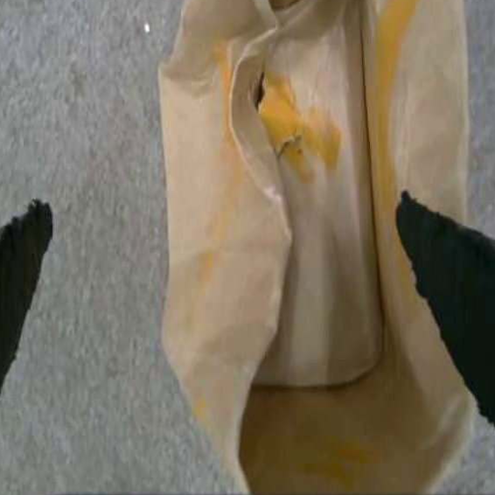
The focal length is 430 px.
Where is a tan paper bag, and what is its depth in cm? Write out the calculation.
Location: (292, 296)
Edges: (168, 200), (464, 196)
Size in the image = sqrt((464 - 168)^2 + (200 - 196)^2) = 296 px
Physical size ≈ 11.8 cm
Distance from the camera = focal length * physical size / size in the image = 430 * 11.8 / 296 = 17.1 cm
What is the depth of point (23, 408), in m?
0.202
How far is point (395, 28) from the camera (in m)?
0.140
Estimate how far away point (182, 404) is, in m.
0.187
